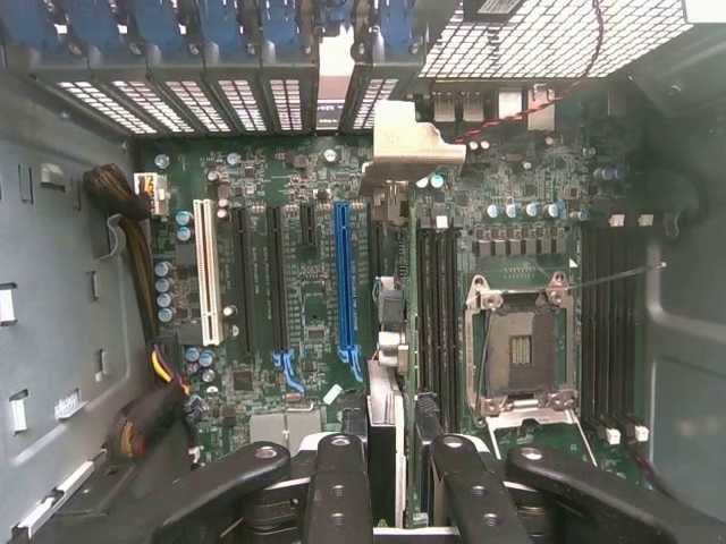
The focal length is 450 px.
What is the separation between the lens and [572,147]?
0.962ft

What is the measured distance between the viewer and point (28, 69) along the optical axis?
0.16 m

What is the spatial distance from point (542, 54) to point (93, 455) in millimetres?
285

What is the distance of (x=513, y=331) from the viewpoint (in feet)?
0.97

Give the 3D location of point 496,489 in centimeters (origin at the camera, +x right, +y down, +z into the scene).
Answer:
(2.6, 4.1, 8.5)

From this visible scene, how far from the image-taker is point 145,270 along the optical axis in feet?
0.85

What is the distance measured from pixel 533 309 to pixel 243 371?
0.19m

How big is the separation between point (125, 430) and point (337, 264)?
0.472 feet

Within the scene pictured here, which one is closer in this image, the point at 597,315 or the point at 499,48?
the point at 499,48

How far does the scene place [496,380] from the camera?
297mm

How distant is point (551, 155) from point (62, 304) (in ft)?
0.94

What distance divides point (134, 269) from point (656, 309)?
336mm

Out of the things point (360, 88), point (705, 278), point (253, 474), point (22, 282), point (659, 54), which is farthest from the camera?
point (705, 278)

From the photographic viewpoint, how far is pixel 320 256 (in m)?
0.28

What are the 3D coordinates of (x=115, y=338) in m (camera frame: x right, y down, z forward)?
(-0.129, 0.032, 0.232)

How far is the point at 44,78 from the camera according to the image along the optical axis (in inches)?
6.47

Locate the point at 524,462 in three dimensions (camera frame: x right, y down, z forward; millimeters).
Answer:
(37, 42, 100)

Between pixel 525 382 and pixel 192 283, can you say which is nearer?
pixel 192 283

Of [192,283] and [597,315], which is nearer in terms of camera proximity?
[192,283]

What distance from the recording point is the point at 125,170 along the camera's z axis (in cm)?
25.3

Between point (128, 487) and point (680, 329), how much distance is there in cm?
32.1

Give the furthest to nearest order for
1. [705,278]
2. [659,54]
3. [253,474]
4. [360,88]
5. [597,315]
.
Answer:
[597,315]
[705,278]
[659,54]
[360,88]
[253,474]

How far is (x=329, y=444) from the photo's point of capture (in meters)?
0.11
